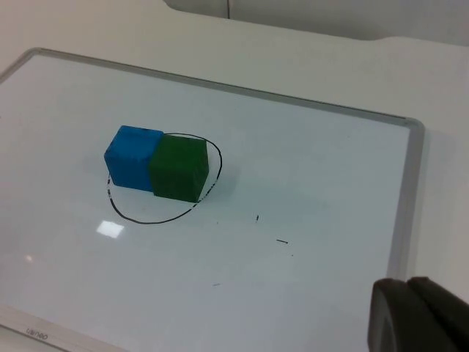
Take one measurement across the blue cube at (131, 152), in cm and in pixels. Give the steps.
True span ≈ 6.4 cm
Opposite edges: (125, 186), (136, 128)
Span in the image = √((136 - 125)² + (186 - 128)²) = 59 px
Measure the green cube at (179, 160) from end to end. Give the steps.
True span ≈ 6.5 cm
Opposite edges: (173, 198), (183, 137)
Span in the image = √((183 - 173)² + (198 - 137)²) = 62 px
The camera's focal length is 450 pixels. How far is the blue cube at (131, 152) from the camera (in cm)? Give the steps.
Distance from the camera = focal length × true span / span in the image = 450 × 6.4 / 59 = 48.8 cm
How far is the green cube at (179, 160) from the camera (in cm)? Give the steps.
Distance from the camera = focal length × true span / span in the image = 450 × 6.5 / 62 = 47.2 cm
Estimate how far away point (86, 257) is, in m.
0.431
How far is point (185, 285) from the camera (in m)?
0.407
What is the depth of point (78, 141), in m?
0.547
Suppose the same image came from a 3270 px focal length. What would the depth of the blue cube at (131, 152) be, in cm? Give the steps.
Distance from the camera = focal length × true span / span in the image = 3270 × 6.4 / 59 = 354.7 cm
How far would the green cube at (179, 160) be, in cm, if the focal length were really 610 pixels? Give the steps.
Distance from the camera = focal length × true span / span in the image = 610 × 6.5 / 62 = 64.0 cm
